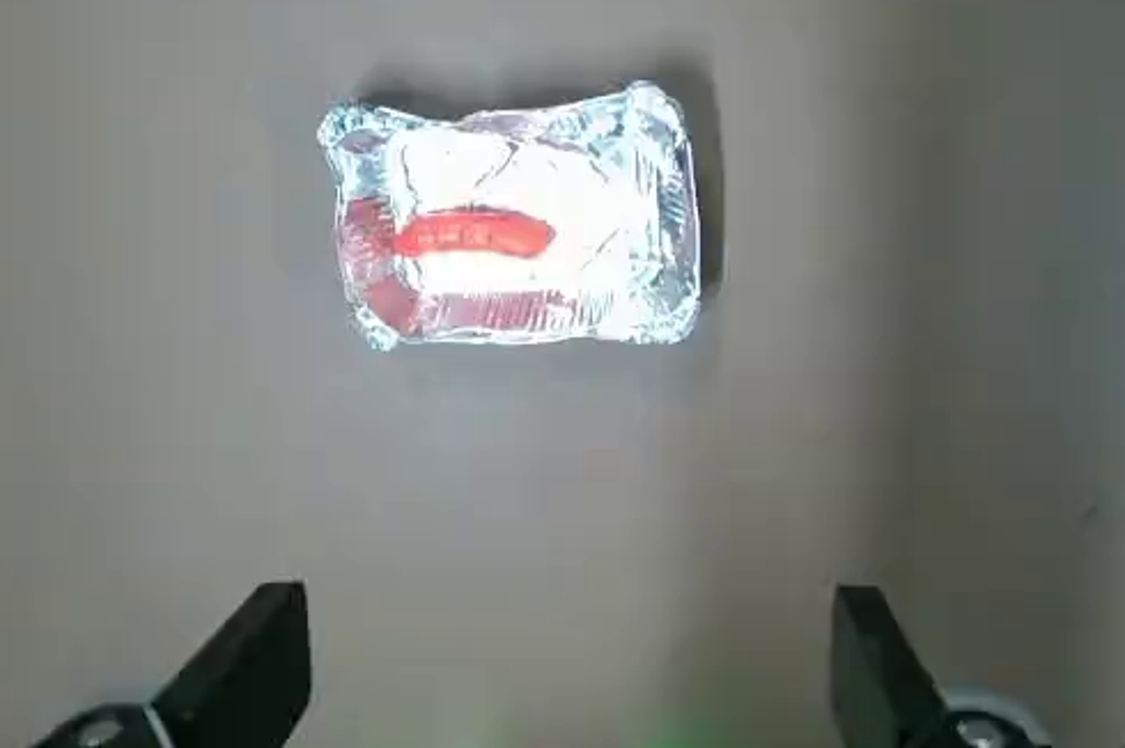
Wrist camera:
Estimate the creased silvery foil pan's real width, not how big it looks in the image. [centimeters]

About 14.3 cm

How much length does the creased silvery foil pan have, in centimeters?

About 22.4 cm

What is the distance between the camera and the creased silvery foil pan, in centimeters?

About 57.2 cm

